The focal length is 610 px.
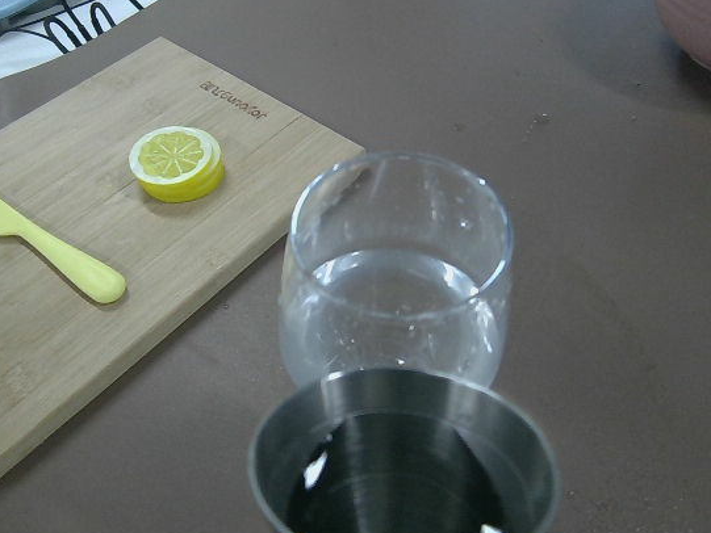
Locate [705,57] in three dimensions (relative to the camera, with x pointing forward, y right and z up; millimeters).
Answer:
(517, 288, 173)

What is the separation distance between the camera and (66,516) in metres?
0.311

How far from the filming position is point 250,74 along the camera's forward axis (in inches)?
21.33

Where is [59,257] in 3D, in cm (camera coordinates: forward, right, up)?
(38.6, -19.0, 0.6)

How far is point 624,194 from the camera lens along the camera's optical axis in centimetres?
45.1

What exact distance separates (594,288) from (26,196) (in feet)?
1.294

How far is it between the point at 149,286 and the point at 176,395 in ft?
0.241

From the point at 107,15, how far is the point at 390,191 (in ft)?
1.931

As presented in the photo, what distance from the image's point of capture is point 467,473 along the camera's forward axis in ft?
0.599

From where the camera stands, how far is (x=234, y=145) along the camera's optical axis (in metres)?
0.461

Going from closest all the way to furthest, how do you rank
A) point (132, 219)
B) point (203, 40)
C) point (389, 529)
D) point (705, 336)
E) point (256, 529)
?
1. point (389, 529)
2. point (256, 529)
3. point (705, 336)
4. point (132, 219)
5. point (203, 40)

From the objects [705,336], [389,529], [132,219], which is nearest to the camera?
[389,529]

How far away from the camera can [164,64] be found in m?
0.524

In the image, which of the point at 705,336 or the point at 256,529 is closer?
the point at 256,529

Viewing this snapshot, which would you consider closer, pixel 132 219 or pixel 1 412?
pixel 1 412

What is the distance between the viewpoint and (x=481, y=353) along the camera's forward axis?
0.187 m

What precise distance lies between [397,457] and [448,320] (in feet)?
0.165

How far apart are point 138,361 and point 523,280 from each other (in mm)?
250

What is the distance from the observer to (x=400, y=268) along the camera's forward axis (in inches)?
8.28

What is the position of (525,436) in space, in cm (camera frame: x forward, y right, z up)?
(17.2, 4.7, -4.8)

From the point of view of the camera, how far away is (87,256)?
38.5 centimetres

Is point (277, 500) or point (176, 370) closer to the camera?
point (277, 500)

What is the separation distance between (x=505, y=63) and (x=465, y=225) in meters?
0.401
